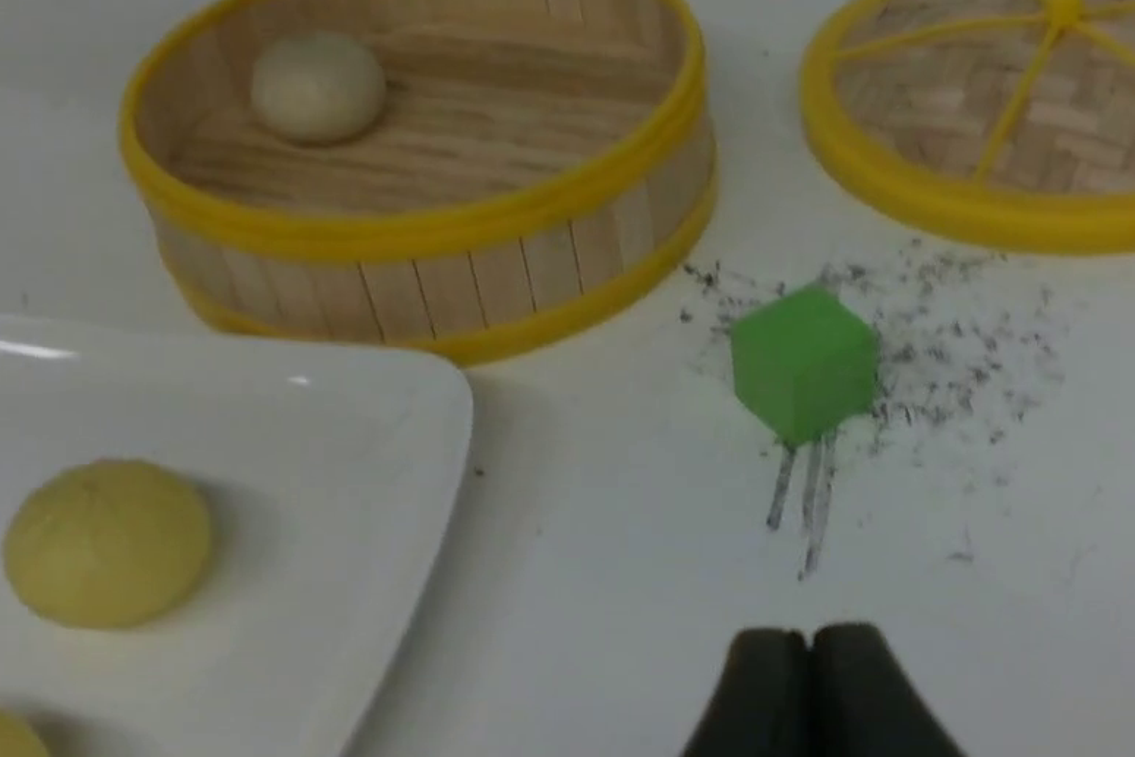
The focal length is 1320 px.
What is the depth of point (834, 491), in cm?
42.7
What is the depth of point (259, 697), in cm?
37.5
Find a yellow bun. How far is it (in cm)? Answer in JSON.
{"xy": [107, 554], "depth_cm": 37.3}
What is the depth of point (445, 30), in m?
0.607
